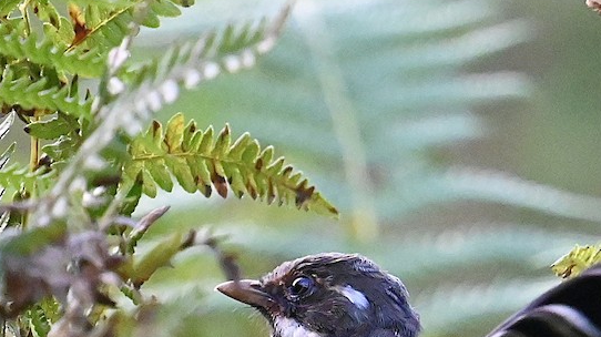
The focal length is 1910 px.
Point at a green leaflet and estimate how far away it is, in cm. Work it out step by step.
Location: (214, 165)
Opposite edges: (129, 146), (334, 210)
Apparent size = sqrt((334 - 129)**2 + (210 - 146)**2) = 215 px
Real size ~ 4.1 cm
Depth = focal length * real size / apparent size = 1910 * 4.1 / 215 = 36.4 cm
